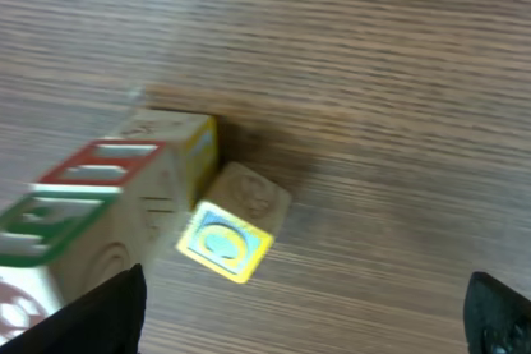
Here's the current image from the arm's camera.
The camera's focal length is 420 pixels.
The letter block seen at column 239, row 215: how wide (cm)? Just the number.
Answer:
2.9
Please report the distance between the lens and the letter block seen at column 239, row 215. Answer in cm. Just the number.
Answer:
14.9
